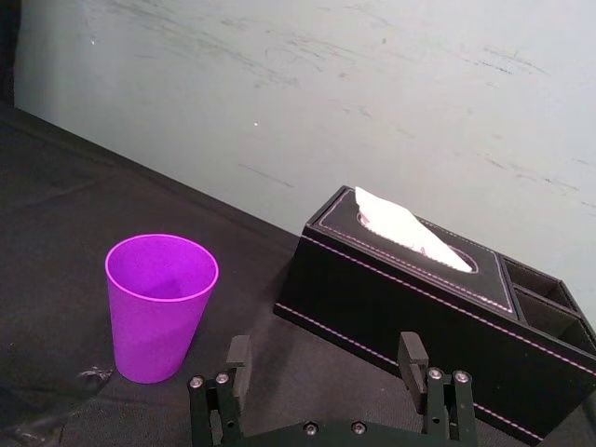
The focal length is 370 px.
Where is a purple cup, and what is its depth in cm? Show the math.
Location: (162, 275)
Edge pixels: (158, 234), (172, 375)
Apparent size = sqrt((172 - 158)^2 + (375 - 234)^2) = 142 px
Actual size ≈ 9.3 cm
Depth = focal length * actual size / apparent size = 370 * 9.3 / 142 = 24.2 cm
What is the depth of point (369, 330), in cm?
30.2
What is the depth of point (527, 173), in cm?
57.7
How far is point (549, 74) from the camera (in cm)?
52.2
